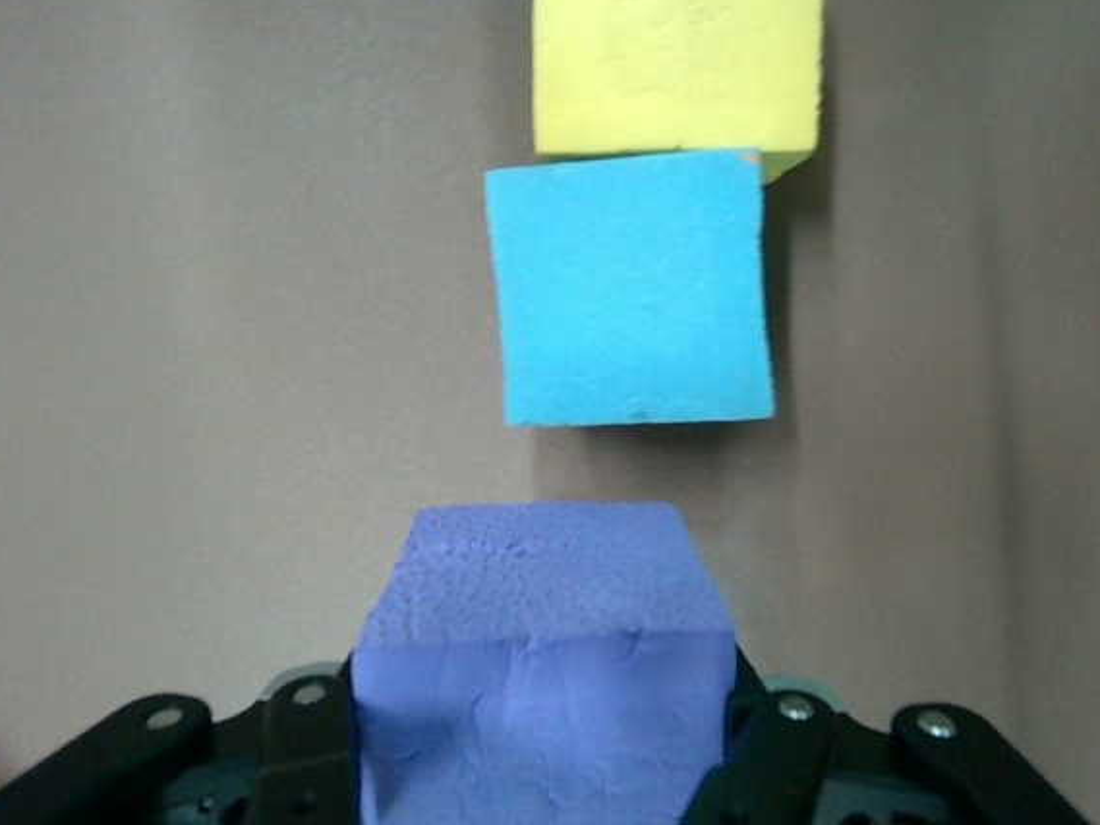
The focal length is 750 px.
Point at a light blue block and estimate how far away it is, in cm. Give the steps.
Location: (627, 259)
Edges: (622, 159), (636, 422)
Size in the image = √((636 − 622)² + (422 − 159)²) = 263 px
True size ≈ 5.8 cm
Distance from the camera = focal length × true size / size in the image = 750 × 5.8 / 263 = 16.5 cm
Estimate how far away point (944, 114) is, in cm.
21.9
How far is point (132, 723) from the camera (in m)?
0.10
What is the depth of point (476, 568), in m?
0.13
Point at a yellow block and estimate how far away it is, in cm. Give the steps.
Location: (679, 4)
Edges: (534, 38), (820, 38)
Size in the image = 820 − 534 = 286 px
True size ≈ 6.3 cm
Distance from the camera = focal length × true size / size in the image = 750 × 6.3 / 286 = 16.5 cm
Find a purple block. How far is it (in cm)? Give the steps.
Location: (546, 652)
Edges: (352, 663), (733, 663)
Size in the image = 733 − 352 = 381 px
True size ≈ 5.7 cm
Distance from the camera = focal length × true size / size in the image = 750 × 5.7 / 381 = 11.2 cm
